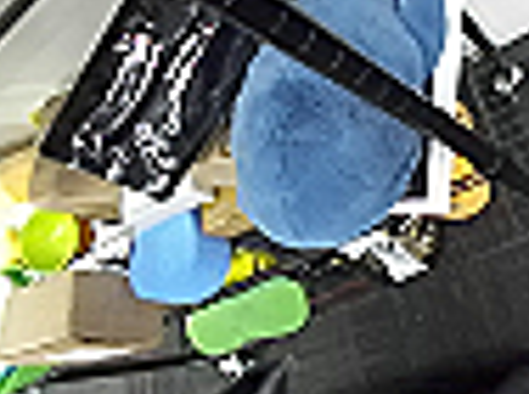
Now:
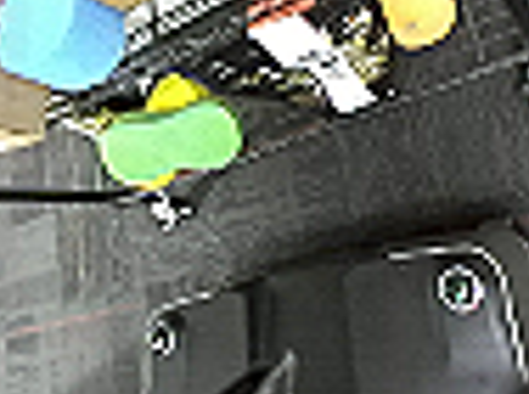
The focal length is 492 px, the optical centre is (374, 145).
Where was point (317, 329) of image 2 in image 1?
out of view
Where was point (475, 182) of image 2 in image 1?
[525, 329]
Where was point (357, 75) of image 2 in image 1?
[410, 255]
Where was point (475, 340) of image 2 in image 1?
out of view
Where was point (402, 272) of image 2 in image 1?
out of view
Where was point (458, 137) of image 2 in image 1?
[504, 287]
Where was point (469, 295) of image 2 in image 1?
out of view
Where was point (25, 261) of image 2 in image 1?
out of view
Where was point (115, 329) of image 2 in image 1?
out of view
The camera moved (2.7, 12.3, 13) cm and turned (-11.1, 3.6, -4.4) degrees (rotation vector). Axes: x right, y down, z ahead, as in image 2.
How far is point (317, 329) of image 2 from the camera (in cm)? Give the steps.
Match in image 1: out of view, so can't triangulate
Depth by eye ~ 75.5 cm
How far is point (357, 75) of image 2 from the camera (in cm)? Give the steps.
Match in image 1: (410, 255)
Lens distortion: small
Without the rotation = (410, 255) rotated by (11.1, -3.6, 4.4) degrees = (374, 159)
Parallax in y = 159 - 75 = 84 px
Pixels from centre = 159 - 145 = 14 px
Depth = (focal length * move down - pixels from centre * move ahead) / parallax = (492 * 12.3 - 14 * 13) / 84 = (6051.6 - 182) / 84 = 5869.6 / 84 = 69.9 cm
